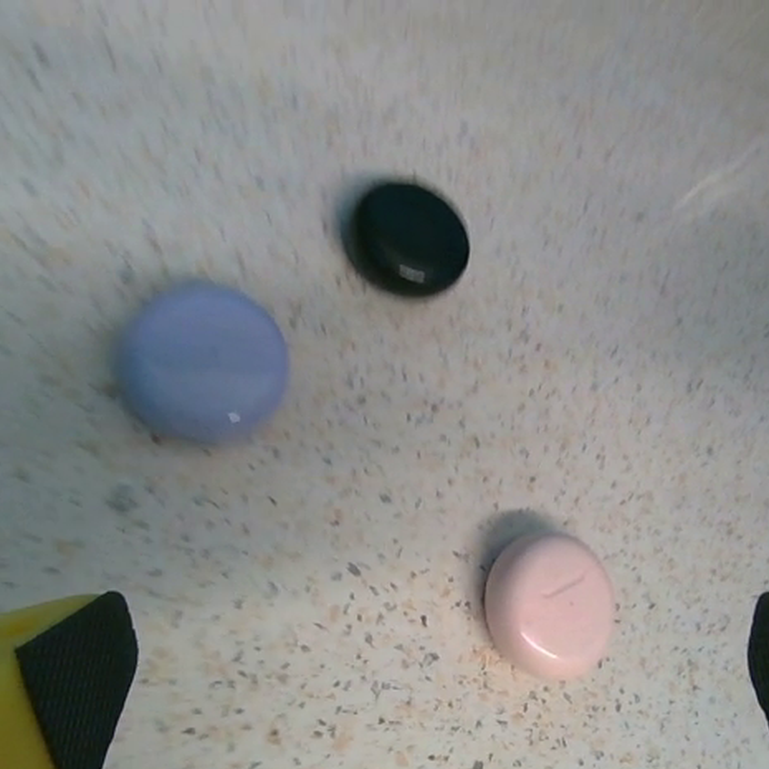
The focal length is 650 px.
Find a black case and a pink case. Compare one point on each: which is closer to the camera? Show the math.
Black case: at (412, 240), depth ≈ 23.9 cm
Pink case: at (548, 604), depth ≈ 21.5 cm
Comparison: 21.5 < 23.9
Closer to the camera: pink case
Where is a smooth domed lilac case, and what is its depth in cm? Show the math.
Position in the image: (204, 363)
Edges: (130, 316), (274, 412)
Apparent size = √((274 - 130)² + (412 - 316)²) = 173 px
True size ≈ 4.9 cm
Distance = focal length · true size / apparent size = 650 · 4.9 / 173 = 18.4 cm
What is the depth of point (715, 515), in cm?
29.4
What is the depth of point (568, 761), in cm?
21.9
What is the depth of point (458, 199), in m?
0.284
